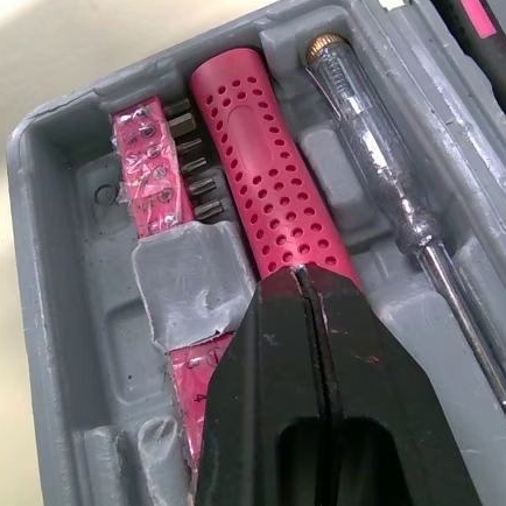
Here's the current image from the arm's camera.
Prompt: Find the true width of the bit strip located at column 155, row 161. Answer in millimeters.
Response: The bit strip located at column 155, row 161: about 17 millimeters.

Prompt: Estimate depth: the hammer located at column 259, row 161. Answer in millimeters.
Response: Maybe 121 millimeters.

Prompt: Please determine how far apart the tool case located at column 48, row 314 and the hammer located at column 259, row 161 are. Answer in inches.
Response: I get 2.6 inches.

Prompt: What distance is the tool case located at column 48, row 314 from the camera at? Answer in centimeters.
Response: I'd estimate 11.6 centimeters.

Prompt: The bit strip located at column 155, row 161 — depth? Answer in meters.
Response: About 0.129 meters from the camera.

